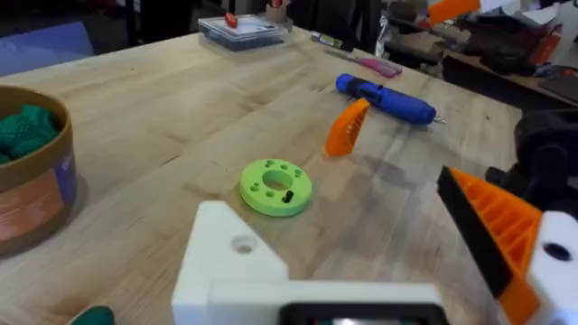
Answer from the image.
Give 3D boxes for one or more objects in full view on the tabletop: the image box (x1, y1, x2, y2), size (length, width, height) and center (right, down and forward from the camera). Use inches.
green plastic disc: [240, 159, 312, 217]; [3.3, 3.2, 1.0]; [-0.7, 1.3, 15.6] in

